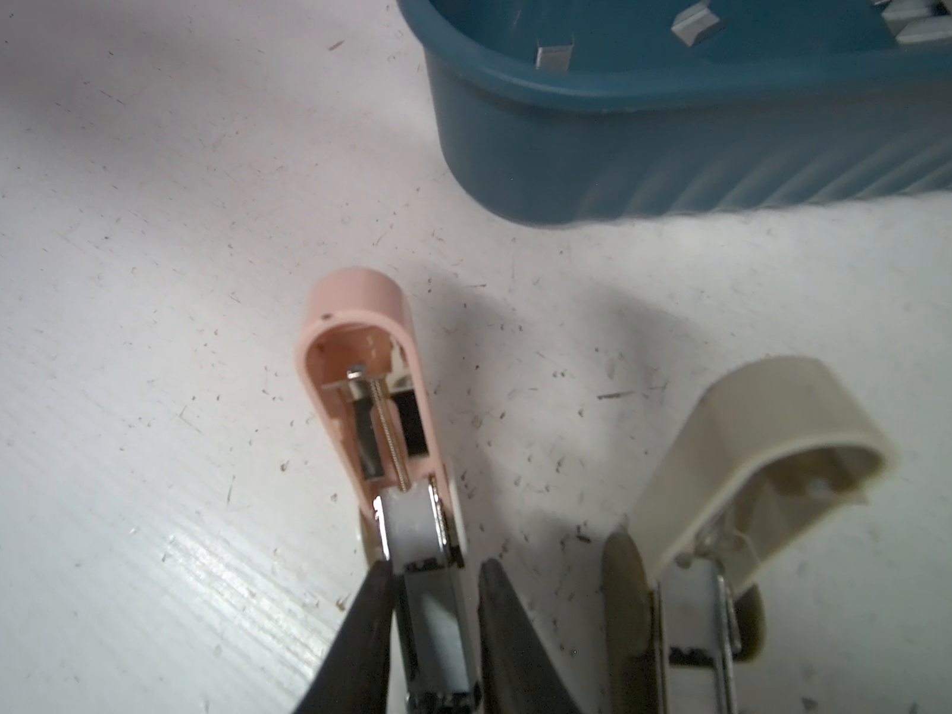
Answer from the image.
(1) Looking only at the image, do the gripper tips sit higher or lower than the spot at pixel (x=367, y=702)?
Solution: Higher
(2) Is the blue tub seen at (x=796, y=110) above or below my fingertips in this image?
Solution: Above
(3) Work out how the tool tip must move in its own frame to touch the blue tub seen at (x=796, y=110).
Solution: Right by 83 millimeters / up by 92 millimeters / forward by 42 millimeters
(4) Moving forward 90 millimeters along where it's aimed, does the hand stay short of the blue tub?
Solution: No
